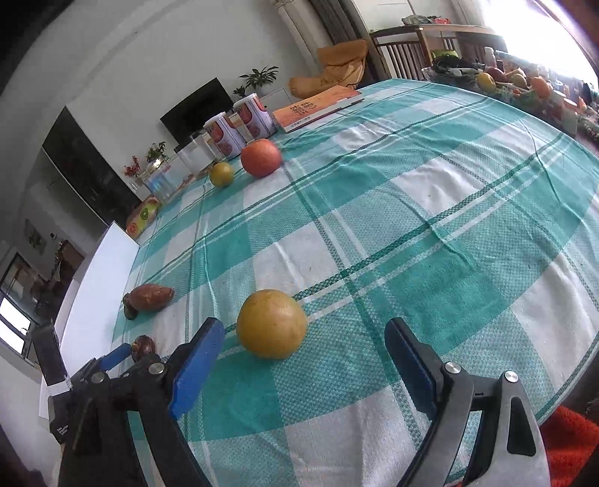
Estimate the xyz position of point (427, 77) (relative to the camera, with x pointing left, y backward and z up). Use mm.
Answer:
(-436, -531, 632)

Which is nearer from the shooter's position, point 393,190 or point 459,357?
point 459,357

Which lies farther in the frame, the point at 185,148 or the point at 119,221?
the point at 119,221

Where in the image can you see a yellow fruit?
(271, 324)

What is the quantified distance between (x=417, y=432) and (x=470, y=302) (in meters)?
0.09

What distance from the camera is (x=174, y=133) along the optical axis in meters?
2.25

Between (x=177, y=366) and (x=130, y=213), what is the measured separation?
11.879 feet

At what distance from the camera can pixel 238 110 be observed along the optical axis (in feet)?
1.48

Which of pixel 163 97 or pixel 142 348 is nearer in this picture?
pixel 142 348

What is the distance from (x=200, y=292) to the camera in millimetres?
248

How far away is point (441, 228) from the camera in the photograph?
164mm

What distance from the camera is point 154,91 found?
6.001ft

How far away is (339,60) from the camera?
62.00 inches

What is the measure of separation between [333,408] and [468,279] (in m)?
0.12

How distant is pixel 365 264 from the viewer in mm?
180

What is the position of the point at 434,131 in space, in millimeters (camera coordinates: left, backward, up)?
(-185, -250, 177)

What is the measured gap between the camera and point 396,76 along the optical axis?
1.58 meters

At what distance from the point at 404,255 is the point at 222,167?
0.36 metres
